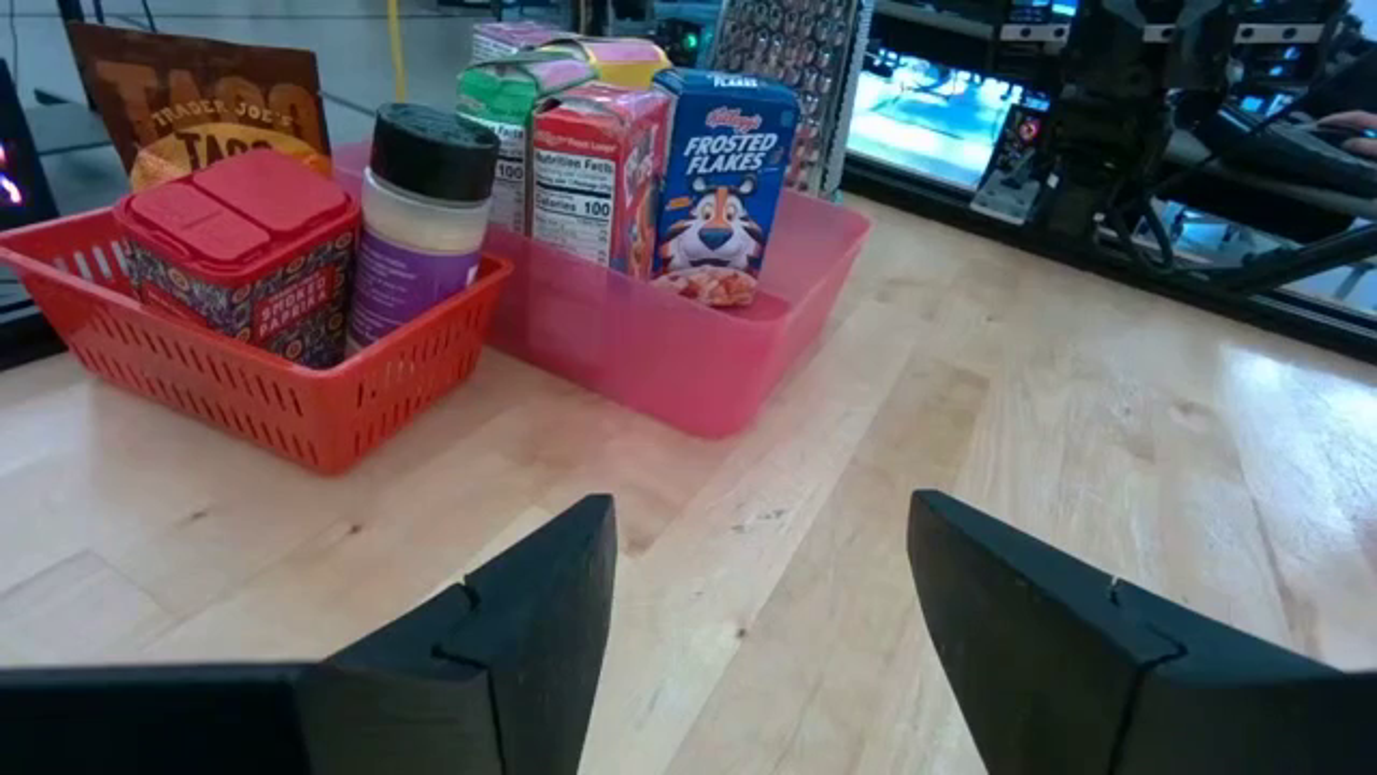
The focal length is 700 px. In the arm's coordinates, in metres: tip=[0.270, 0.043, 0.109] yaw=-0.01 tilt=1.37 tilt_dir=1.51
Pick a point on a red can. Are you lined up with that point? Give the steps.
Red can: pixel (233, 255)
Spot straight below the gripper: below the image
Offset right in the image: about -0.154 m
Offset up in the image: about 0.131 m
Image right, in the arm's axes = (cos(yaw), sin(yaw)) = (cos(-0.01), sin(-0.01)) = (1.000, -0.010)
Image up, in the arm's axes = (-sin(yaw), cos(yaw)) = (0.010, 1.000)
Move = offset right * image right + offset up * image up = -0.154 * (1.000, -0.010) + 0.131 * (0.010, 1.000) = (-0.153, 0.133) m
New position = tip + move = (0.270, 0.043) + (-0.153, 0.133) = (0.117, 0.176) m
Distance to move = sqrt((-0.153)^2 + 0.133^2) = 0.203 m
Lined up (within 0.02 m)? 0.203 >= 0.02, so no
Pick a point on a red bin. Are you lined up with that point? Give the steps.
Red bin: pixel (237, 392)
Spot straight below the gripper: below the image
Offset right in the image: about -0.157 m
Offset up in the image: about 0.126 m
Image right, in the arm's axes = (cos(yaw), sin(yaw)) = (cos(-0.01), sin(-0.01)) = (1.000, -0.010)
Image up, in the arm's axes = (-sin(yaw), cos(yaw)) = (0.010, 1.000)
Move = offset right * image right + offset up * image up = -0.157 * (1.000, -0.010) + 0.126 * (0.010, 1.000) = (-0.156, 0.128) m
New position = tip + move = (0.270, 0.043) + (-0.156, 0.128) = (0.114, 0.171) m
Distance to move = sqrt((-0.156)^2 + 0.128^2) = 0.202 m
Lined up (within 0.02 m)? 0.202 >= 0.02, so no
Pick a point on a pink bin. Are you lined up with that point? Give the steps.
Pink bin: pixel (644, 371)
Spot straight below the gripper: below the image
Offset right in the image: about -0.015 m
Offset up in the image: about 0.184 m
Image right, in the arm's axes = (cos(yaw), sin(yaw)) = (cos(-0.01), sin(-0.01)) = (1.000, -0.010)
Image up, in the arm's axes = (-sin(yaw), cos(yaw)) = (0.010, 1.000)
Move = offset right * image right + offset up * image up = -0.015 * (1.000, -0.010) + 0.184 * (0.010, 1.000) = (-0.013, 0.184) m
New position = tip + move = (0.270, 0.043) + (-0.013, 0.184) = (0.257, 0.227) m
Distance to move = sqrt((-0.013)^2 + 0.184^2) = 0.184 m
Lined up (within 0.02 m)? 0.184 >= 0.02, so no
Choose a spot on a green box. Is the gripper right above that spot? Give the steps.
Green box: pixel (500, 106)
Spot straight below the gripper: below the image
Offset right in the image: about -0.096 m
Offset up in the image: about 0.238 m
Image right, in the arm's axes = (cos(yaw), sin(yaw)) = (cos(-0.01), sin(-0.01)) = (1.000, -0.010)
Image up, in the arm's axes = (-sin(yaw), cos(yaw)) = (0.010, 1.000)
Move = offset right * image right + offset up * image up = -0.096 * (1.000, -0.010) + 0.238 * (0.010, 1.000) = (-0.094, 0.239) m
New position = tip + move = (0.270, 0.043) + (-0.094, 0.239) = (0.176, 0.282) m
Distance to move = sqrt((-0.094)^2 + 0.239^2) = 0.257 m
Lined up (within 0.02 m)? 0.257 >= 0.02, so no
